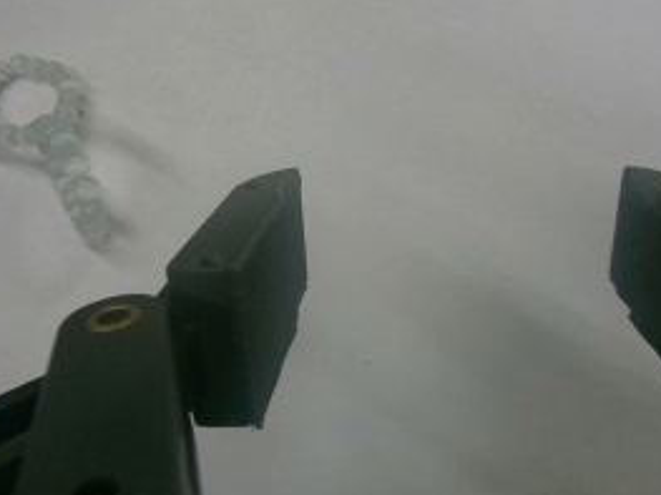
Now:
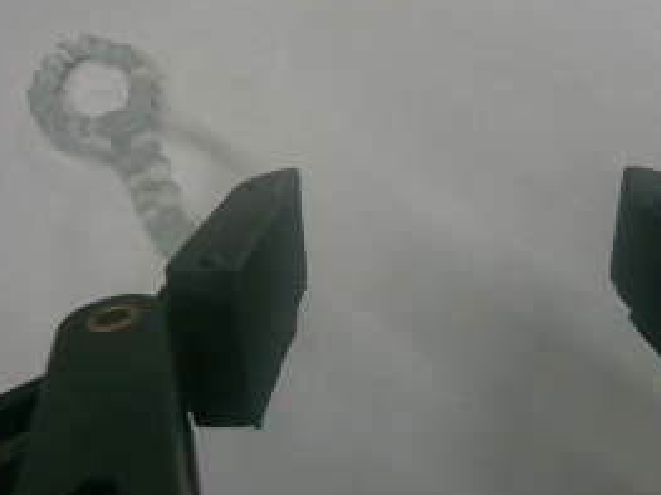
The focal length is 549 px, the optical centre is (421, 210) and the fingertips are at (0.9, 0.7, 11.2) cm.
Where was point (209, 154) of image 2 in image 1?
[135, 156]
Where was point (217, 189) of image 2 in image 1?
[140, 185]
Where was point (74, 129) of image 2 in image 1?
[4, 139]
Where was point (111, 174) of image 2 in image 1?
[42, 179]
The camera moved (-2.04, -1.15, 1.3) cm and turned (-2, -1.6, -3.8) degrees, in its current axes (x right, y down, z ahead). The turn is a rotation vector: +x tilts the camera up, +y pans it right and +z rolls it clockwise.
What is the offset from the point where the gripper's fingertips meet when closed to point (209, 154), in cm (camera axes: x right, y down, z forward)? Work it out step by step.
In image 1: (135, 156)
Lens distortion: small
Without the rotation = (135, 156) rotated by (2, 1.6, 3.8) degrees = (158, 119)
Shift in x = 158 − 209 = -51 px
Pixels from centre = 158 − 421 = -263 px
Depth = (focal length × move right − pixels from centre × move ahead) / shift = (549 × (-2.04) − (-263) × 1.3) / (-51) = (-1119.96 − (-341.9)) / (-51) = -778.06 / (-51) = 15.3 cm
Right of the camera = (x − centre x) × depth / focal length = (209 − 421) × 15.3 / 549 = -5.9 cm
Down from the camera = (y − centre y) × depth / focal length = (154 − 210) × 15.3 / 549 = -1.6 cm
Offset = (right, down, depth) − fingertips = (-5.9, -1.6, 15.3) − (0.9, 0.7, 11.2) = (-6.8, -2.3, 4.1) cm
Is that point where the fingertips would close? no
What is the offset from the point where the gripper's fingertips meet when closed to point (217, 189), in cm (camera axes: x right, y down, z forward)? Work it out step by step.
In image 1: (140, 185)
Lens distortion: small
Without the rotation = (140, 185) rotated by (2, 1.6, 3.8) degrees = (161, 148)
Shift in x = 161 − 217 = -56 px
Pixels from centre = 161 − 421 = -260 px
Depth = (focal length × move right − pixels from centre × move ahead) / shift = (549 × (-2.04) − (-260) × 1.3) / (-56) = (-1119.96 − (-338)) / (-56) = -781.96 / (-56) = 14.0 cm
Right of the camera = (x − centre x) × depth / focal length = (217 − 421) × 14.0 / 549 = -5.2 cm
Down from the camera = (y − centre y) × depth / focal length = (189 − 210) × 14.0 / 549 = -0.5 cm
Offset = (right, down, depth) − fingertips = (-5.2, -0.5, 14.0) − (0.9, 0.7, 11.2) = (-6.1, -1.2, 2.8) cm
Is that point where the fingertips would close? no
